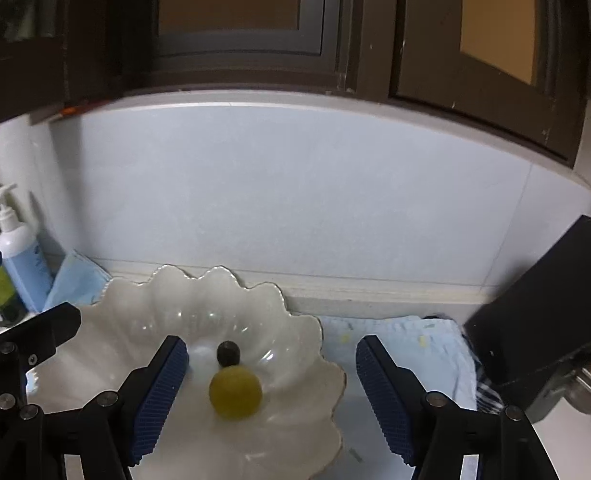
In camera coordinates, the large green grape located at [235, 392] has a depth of 22 centimetres.
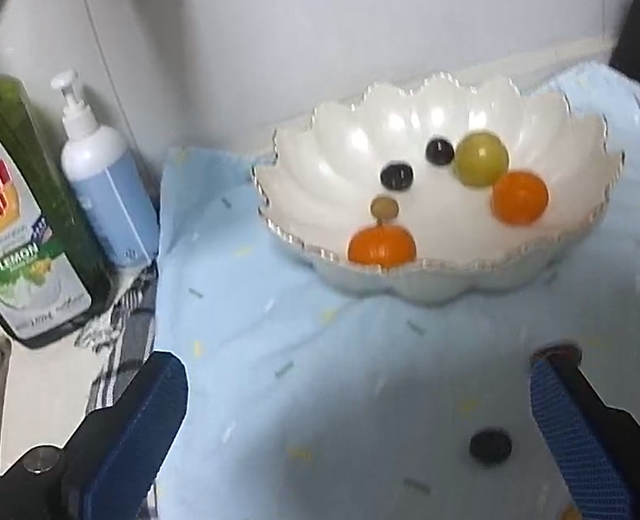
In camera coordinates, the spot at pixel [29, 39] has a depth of 35 centimetres.
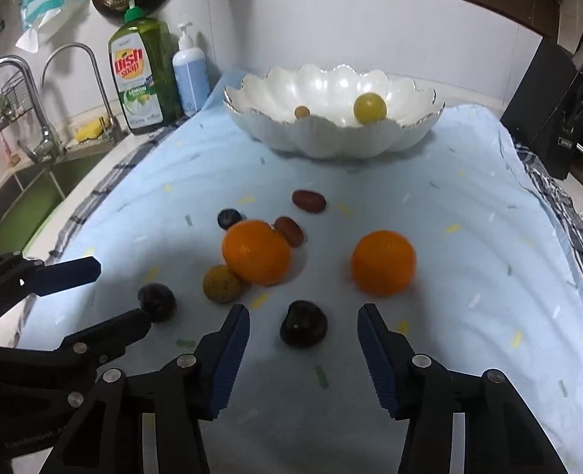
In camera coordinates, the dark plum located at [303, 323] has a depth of 14 centimetres.
